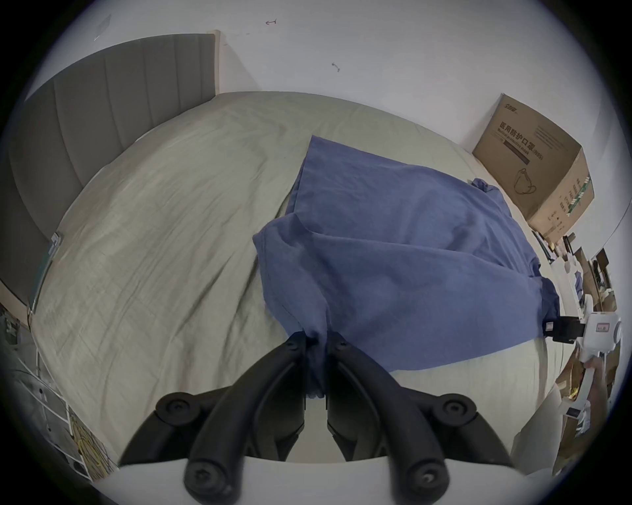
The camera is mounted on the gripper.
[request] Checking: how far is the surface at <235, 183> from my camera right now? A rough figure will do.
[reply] About 22 centimetres.
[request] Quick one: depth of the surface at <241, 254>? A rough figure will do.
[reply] Approximately 16 centimetres.
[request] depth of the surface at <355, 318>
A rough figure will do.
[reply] 14 centimetres from the camera.
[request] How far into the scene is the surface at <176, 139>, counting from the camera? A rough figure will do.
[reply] Depth: 29 centimetres.
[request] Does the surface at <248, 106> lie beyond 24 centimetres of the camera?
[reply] yes
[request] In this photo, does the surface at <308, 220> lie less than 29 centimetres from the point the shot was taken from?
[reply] yes
